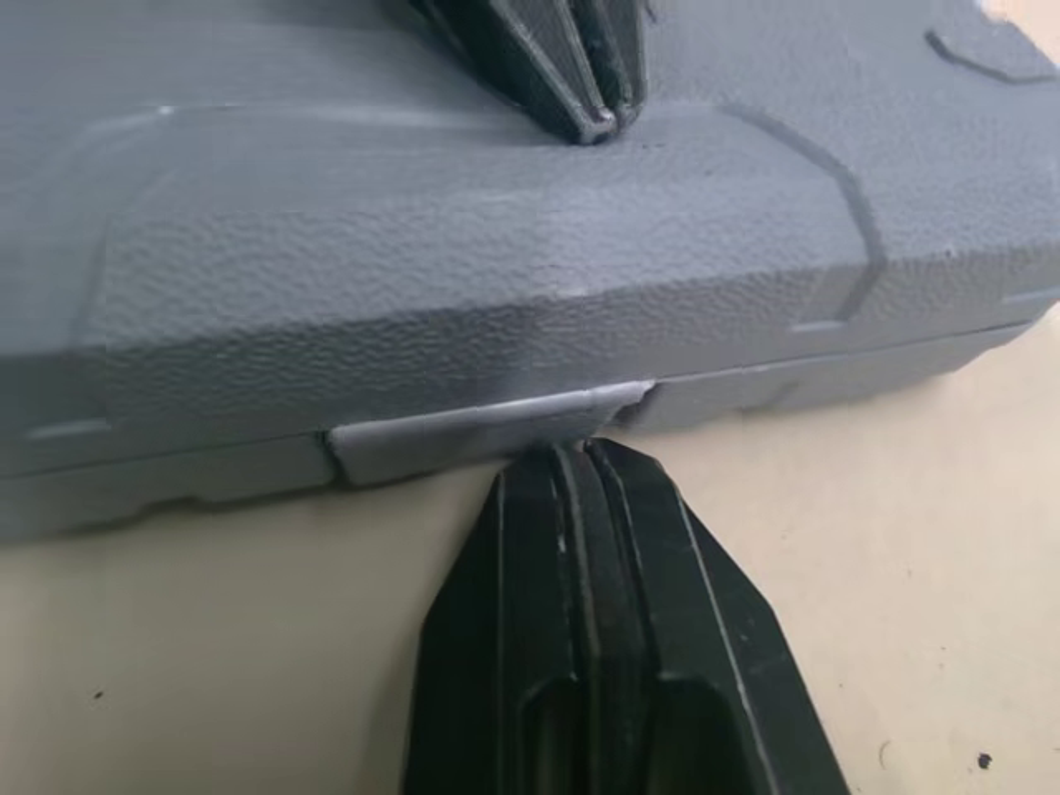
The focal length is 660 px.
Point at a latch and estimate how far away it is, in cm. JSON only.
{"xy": [482, 434], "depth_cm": 7.8}
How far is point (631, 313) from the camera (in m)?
0.069
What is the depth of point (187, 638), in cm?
8.2
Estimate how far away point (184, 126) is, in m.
0.066
